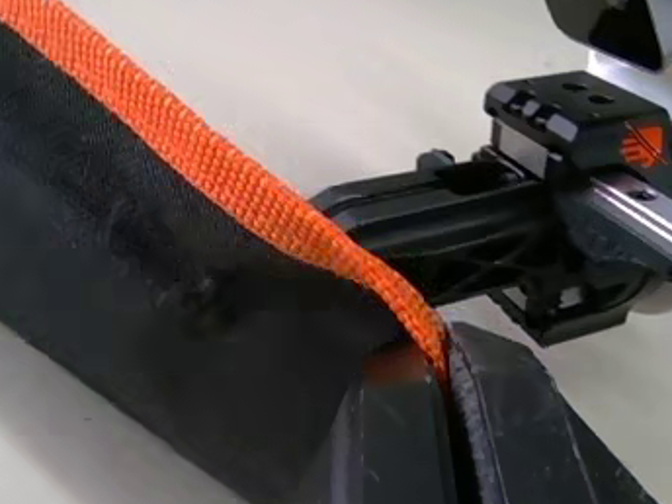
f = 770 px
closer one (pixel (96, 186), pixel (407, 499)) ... Pixel (407, 499).
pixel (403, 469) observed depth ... 0.063 metres.
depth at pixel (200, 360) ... 0.118 metres.
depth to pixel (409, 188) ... 0.169 metres.
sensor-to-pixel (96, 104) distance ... 0.109 metres.
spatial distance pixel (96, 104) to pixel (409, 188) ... 0.077 metres.
